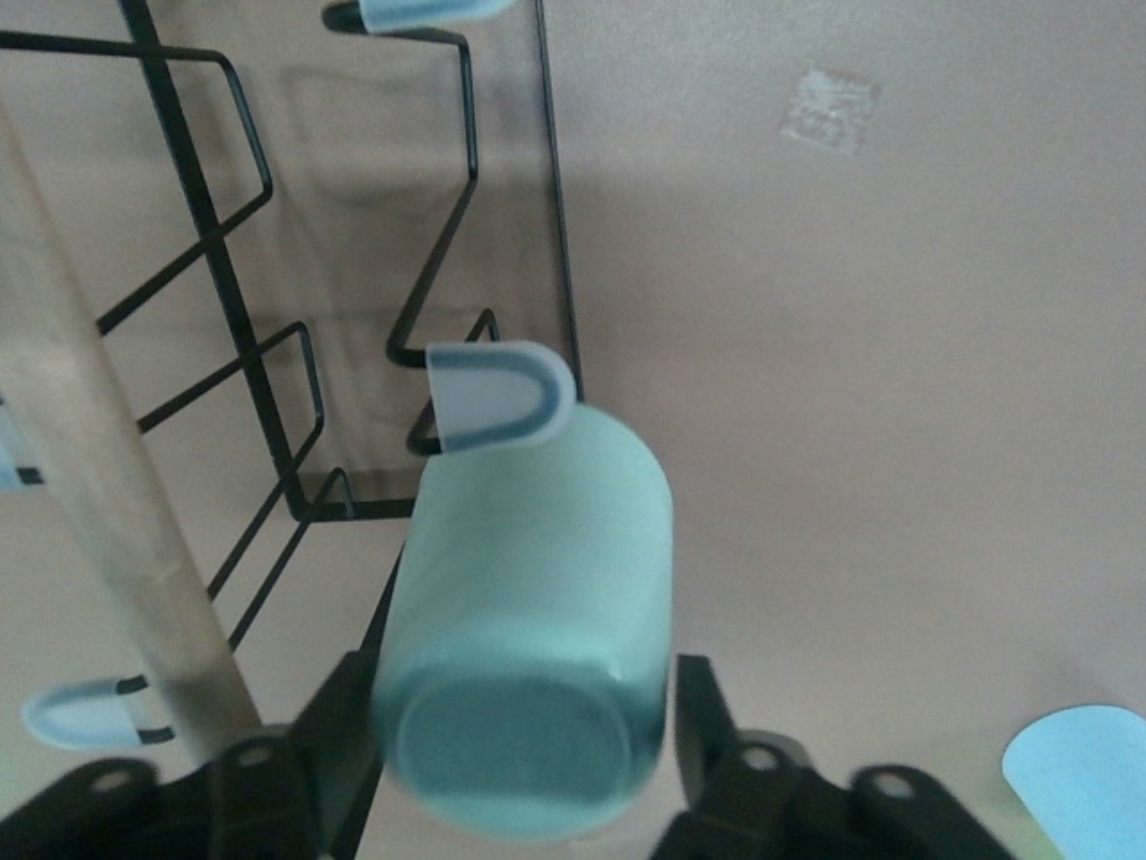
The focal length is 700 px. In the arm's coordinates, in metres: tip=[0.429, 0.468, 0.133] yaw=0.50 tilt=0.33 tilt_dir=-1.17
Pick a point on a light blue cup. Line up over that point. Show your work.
Light blue cup: pixel (523, 667)
Spot straight below the gripper: (531, 685)
Gap right in the image ≈ 0.003 m
Gap up in the image ≈ 0.034 m
Image right, in the arm's axes = (cos(yaw), sin(yaw)) = (cos(0.50), sin(0.50)) = (0.878, 0.479)
Image up, in the arm's axes = (-sin(yaw), cos(yaw)) = (-0.479, 0.878)
Move = gap right × image right + gap up × image up = 0.003 × (0.878, 0.479) + 0.034 × (-0.479, 0.878) = (-0.014, 0.031) m
Target = tip + move = (0.429, 0.468) + (-0.014, 0.031) = (0.415, 0.499) m
Length of the move = √((-0.014)² + 0.031²) = 0.034 m
Lined up before the move (within 0.02 m)? 0.034 ≥ 0.02, so no
